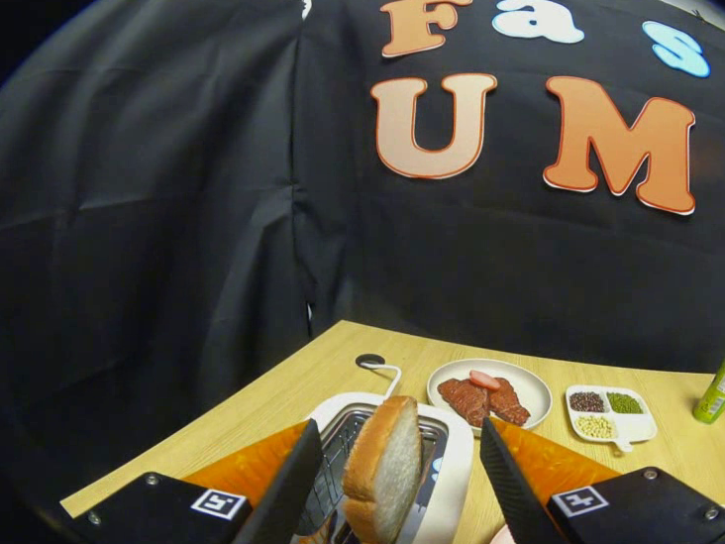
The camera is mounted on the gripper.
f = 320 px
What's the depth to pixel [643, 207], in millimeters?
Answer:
Approximately 495 mm.
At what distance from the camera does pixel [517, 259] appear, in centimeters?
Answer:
69.1 cm, roughly.
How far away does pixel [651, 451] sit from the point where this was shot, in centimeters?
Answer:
About 26.3 cm from the camera.
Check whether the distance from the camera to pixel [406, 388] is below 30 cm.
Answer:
no
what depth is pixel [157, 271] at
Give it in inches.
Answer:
Its depth is about 25.1 in.
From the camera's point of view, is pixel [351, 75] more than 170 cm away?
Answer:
no
